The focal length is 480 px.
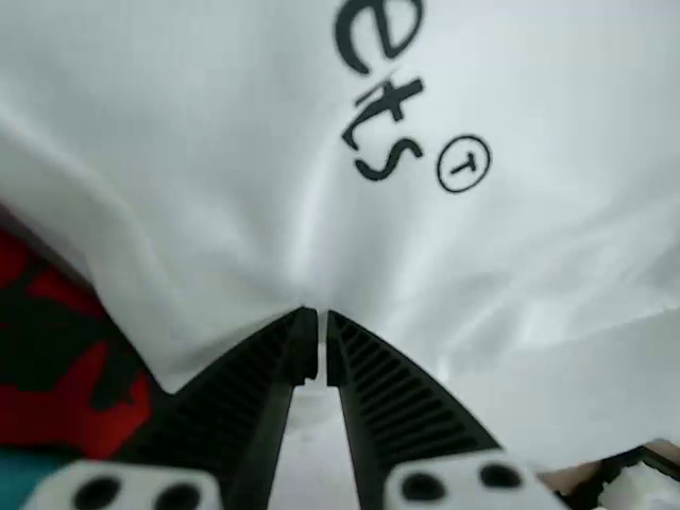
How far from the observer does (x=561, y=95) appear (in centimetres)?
14.1

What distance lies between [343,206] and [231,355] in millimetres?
55

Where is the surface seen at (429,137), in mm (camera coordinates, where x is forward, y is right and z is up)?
(141, 29, 32)

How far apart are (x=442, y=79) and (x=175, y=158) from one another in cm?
7.5

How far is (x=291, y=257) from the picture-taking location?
155 mm

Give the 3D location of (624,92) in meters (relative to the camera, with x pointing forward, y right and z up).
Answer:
(0.144, 0.088, 0.046)

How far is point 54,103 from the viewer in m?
0.117

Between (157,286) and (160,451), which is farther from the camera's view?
(157,286)

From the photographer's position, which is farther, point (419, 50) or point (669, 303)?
point (669, 303)

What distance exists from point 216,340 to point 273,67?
0.092 metres

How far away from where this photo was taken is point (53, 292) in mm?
116

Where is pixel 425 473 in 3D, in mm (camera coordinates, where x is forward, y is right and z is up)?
(96, 19, -44)

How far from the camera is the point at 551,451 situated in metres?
0.204

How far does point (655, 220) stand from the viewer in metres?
0.172

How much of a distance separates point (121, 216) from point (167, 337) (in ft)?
0.147

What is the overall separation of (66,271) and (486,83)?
0.421 feet

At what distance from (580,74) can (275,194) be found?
94 millimetres

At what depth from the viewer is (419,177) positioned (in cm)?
14.8

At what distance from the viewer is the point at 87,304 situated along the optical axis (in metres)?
0.132

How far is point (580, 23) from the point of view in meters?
0.130

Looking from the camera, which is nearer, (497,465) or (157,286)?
(497,465)
